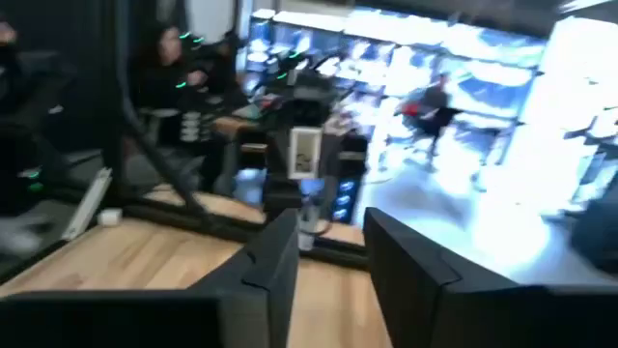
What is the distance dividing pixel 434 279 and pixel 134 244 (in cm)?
67.0

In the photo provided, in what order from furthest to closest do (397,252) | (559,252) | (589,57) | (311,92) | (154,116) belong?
(589,57) > (559,252) > (154,116) > (311,92) > (397,252)

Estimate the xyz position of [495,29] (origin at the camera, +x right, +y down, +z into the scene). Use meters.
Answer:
(2.212, -1.657, 3.639)

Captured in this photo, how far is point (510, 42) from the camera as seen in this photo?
144.58 inches

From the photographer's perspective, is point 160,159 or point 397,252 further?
point 160,159

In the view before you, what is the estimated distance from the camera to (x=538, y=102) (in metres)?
3.761

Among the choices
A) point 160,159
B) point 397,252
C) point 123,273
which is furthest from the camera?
point 160,159

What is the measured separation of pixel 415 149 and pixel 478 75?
1.154 metres

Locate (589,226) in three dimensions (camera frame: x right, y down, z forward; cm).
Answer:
(241.1, 47.5, 265.0)

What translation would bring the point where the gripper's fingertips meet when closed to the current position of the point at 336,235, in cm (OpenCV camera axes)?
(5.9, 13.3, 63.3)

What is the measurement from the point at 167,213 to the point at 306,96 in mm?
455

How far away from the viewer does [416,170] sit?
4.147 m

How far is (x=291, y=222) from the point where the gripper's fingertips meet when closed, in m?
0.023

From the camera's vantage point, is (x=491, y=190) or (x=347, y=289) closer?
(x=347, y=289)

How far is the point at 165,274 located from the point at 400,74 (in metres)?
3.953

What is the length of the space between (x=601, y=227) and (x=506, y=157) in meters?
1.619

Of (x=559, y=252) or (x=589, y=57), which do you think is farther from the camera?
(x=589, y=57)

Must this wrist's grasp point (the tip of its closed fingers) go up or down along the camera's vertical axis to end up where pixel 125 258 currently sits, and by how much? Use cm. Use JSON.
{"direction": "down", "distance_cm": 14.1}

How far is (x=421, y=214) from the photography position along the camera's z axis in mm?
2909

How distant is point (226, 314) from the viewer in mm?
38

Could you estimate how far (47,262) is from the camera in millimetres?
527

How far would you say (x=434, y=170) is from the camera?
4.122 m

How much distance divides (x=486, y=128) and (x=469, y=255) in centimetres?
225.8

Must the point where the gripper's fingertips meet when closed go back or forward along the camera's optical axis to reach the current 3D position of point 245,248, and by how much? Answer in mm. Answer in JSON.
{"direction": "back", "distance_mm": 34}

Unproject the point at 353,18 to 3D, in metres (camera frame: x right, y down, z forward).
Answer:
(0.572, -1.858, 3.819)

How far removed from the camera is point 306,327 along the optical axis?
496 millimetres

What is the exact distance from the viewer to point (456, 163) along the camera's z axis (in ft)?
13.624
